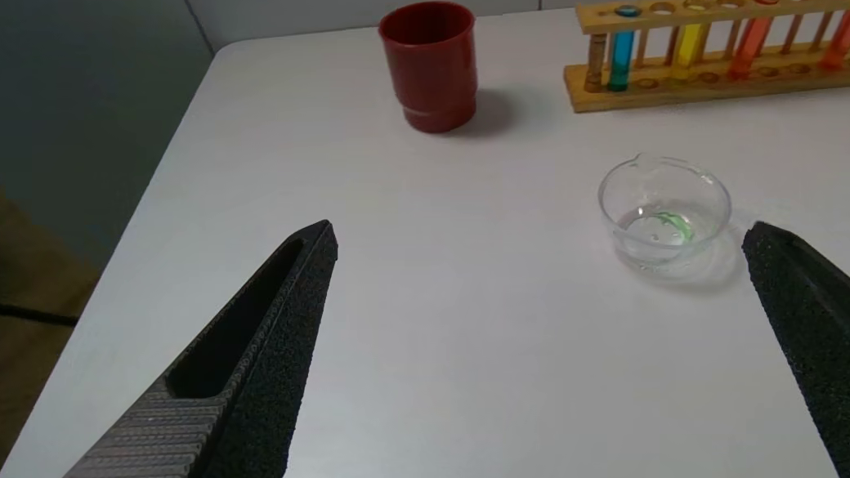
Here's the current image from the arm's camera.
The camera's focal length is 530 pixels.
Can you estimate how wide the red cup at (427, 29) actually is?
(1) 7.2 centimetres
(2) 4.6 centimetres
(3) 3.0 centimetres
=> (1)
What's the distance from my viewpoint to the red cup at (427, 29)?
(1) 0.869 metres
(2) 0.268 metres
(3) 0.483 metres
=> (3)
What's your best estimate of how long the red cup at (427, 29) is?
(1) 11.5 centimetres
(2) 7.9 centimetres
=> (1)
